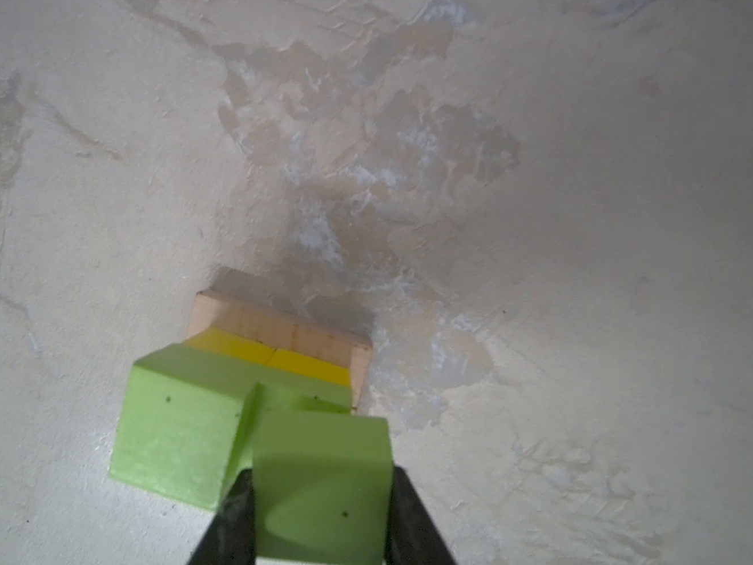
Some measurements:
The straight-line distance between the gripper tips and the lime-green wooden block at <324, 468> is 14 millimeters.
